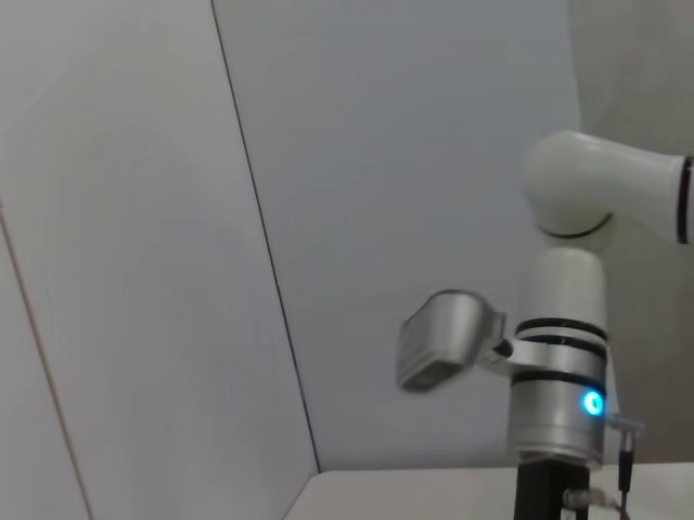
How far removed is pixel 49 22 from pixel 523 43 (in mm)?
472

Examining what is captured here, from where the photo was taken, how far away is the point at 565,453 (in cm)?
47.6

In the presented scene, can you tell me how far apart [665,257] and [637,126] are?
0.348 metres

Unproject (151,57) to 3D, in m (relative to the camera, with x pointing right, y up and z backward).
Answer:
(-0.188, 0.205, -0.662)

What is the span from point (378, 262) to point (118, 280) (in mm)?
343

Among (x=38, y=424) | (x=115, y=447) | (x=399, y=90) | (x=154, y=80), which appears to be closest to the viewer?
(x=38, y=424)

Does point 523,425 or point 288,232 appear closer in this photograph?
point 523,425

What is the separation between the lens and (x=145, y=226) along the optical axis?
621 millimetres

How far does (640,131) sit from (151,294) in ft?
4.837

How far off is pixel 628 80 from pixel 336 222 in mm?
1197

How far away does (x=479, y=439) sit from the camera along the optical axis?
837mm

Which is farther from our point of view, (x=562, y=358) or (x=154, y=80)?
(x=154, y=80)

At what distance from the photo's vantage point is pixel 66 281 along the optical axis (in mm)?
519

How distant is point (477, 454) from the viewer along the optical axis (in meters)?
0.840

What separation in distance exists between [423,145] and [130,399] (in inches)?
16.78

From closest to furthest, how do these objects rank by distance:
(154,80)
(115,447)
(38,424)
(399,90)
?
(38,424) → (115,447) → (154,80) → (399,90)

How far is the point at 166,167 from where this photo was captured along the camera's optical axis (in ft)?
2.174

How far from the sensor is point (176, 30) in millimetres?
711

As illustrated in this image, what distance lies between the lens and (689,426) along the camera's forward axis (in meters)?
1.823

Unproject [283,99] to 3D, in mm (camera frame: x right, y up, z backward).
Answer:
(-68, 198, -796)

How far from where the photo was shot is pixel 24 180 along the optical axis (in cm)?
49.3

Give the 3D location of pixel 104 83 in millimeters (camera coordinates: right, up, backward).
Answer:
(-209, 159, -591)
